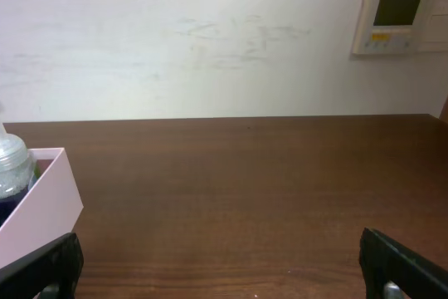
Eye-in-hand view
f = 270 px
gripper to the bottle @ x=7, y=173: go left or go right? left
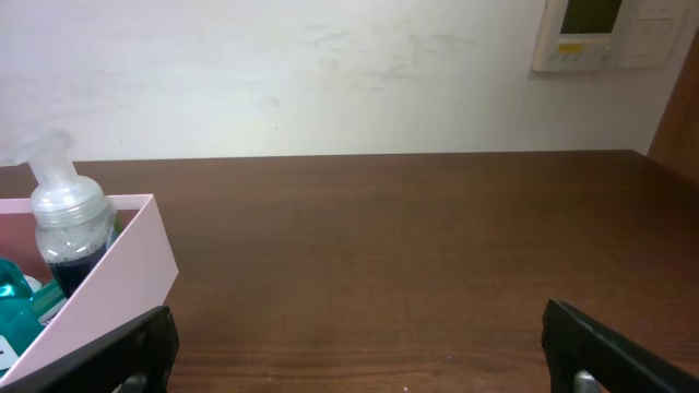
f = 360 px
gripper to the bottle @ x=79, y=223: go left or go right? left
